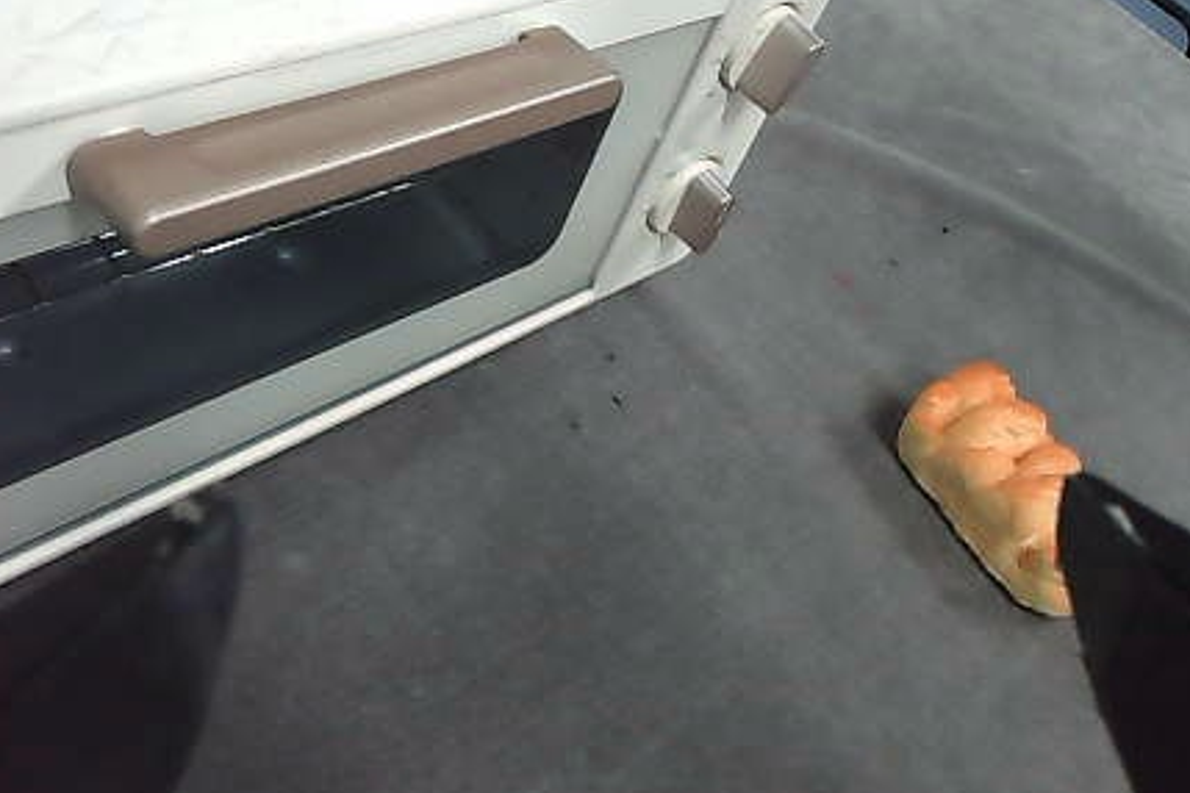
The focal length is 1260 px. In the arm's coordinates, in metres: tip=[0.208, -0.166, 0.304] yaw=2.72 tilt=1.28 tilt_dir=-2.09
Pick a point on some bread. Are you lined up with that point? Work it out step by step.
Bread: at (999, 481)
Where the gripper would land, going straight down: below the image
Error right in the image ≈ 0.216 m
Error up in the image ≈ 0.251 m
Image right, in the arm's axes = (cos(yaw), sin(yaw)) = (cos(2.72), sin(2.72)) = (-0.912, 0.409)
Image up, in the arm's axes = (-sin(yaw), cos(yaw)) = (-0.409, -0.912)
Move = error right × image right + error up × image up = 0.216 × (-0.912, 0.409) + 0.251 × (-0.409, -0.912) = (-0.300, -0.141) m
Target = tip + move = (0.208, -0.166) + (-0.300, -0.141) = (-0.092, -0.307) m
Length of the move = √((-0.300)² + (-0.141)²) = 0.331 m
Lined up (within 0.02 m)? 0.331 ≥ 0.02, so no
